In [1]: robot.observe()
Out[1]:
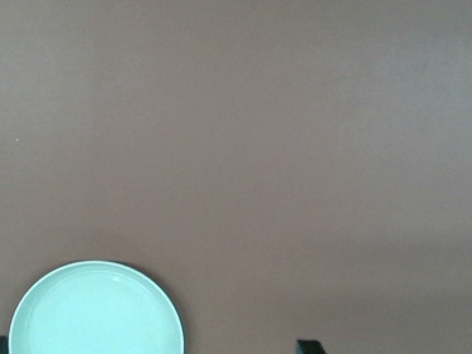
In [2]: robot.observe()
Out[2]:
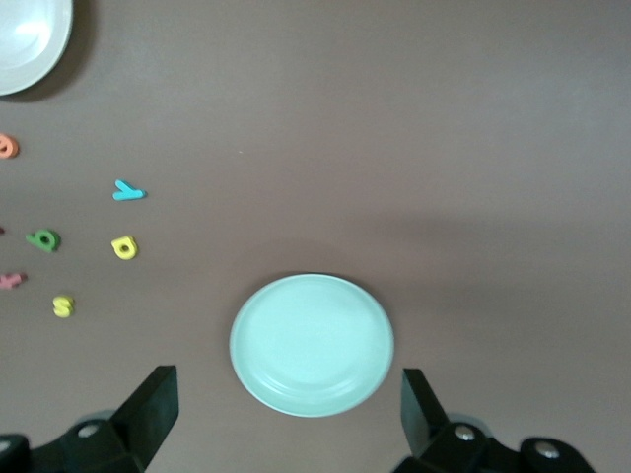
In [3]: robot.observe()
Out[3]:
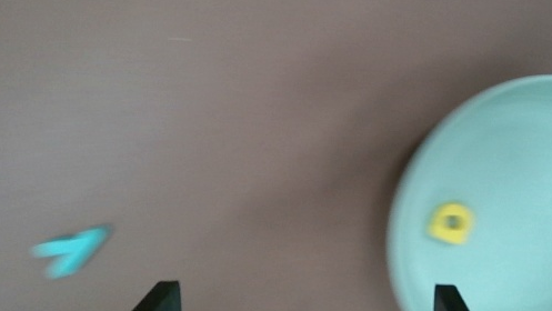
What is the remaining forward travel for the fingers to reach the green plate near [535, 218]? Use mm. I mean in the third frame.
Close to 125 mm.

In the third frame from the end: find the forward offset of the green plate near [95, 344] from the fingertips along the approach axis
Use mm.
386 mm ahead.

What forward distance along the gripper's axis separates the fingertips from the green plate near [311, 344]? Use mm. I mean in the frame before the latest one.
The green plate near [311, 344] is 313 mm ahead.

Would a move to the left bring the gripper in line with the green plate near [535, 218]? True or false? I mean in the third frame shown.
false

